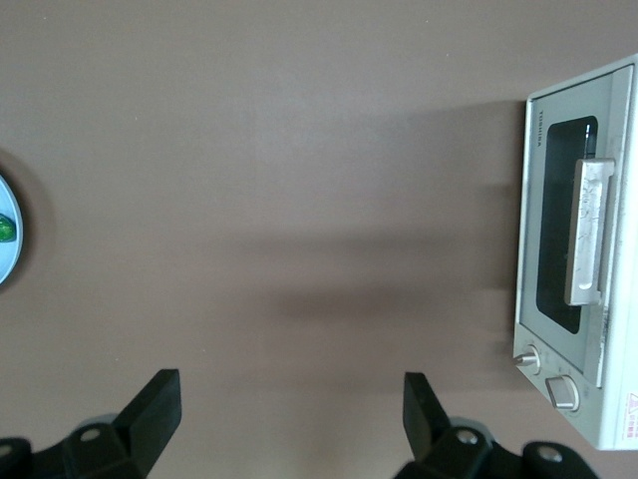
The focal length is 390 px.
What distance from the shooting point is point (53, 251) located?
1.787 ft

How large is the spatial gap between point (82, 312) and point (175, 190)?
0.235 m

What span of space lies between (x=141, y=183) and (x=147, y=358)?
0.261 m

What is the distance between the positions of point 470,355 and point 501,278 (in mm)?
125

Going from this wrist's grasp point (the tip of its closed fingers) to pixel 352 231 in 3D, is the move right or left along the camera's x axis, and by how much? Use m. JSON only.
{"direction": "right", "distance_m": 0.050}

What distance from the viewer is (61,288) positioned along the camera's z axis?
0.555m

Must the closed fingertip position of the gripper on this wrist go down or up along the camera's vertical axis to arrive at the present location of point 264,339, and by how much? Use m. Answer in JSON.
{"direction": "down", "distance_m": 0.094}

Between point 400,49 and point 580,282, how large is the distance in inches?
13.76

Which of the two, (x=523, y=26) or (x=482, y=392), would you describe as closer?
(x=523, y=26)

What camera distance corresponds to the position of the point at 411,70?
1.641 feet

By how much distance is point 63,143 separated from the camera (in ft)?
1.698

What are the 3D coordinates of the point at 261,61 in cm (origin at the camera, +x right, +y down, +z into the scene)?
(-8.1, -23.3, 49.9)

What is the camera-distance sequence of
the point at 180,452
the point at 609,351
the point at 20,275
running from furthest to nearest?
1. the point at 180,452
2. the point at 20,275
3. the point at 609,351

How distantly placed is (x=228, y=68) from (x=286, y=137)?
115 mm

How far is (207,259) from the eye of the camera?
0.546 metres

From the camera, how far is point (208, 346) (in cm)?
57.0

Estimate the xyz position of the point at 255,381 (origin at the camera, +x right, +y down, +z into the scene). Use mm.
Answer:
(-103, 214, 580)

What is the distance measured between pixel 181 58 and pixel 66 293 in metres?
0.373

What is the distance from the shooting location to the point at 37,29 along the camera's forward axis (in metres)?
0.492

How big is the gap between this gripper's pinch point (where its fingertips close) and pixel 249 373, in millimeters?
459

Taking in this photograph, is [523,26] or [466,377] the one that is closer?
[523,26]

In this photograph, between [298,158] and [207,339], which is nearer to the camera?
[298,158]

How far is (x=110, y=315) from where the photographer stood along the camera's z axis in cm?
56.2

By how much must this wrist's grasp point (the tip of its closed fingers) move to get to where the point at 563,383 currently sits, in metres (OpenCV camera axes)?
(0.269, 0.101, 0.255)

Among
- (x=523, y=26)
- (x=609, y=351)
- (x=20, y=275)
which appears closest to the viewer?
(x=609, y=351)

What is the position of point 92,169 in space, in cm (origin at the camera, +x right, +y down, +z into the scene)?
(-31.8, -9.8, 52.4)

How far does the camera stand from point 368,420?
0.591m
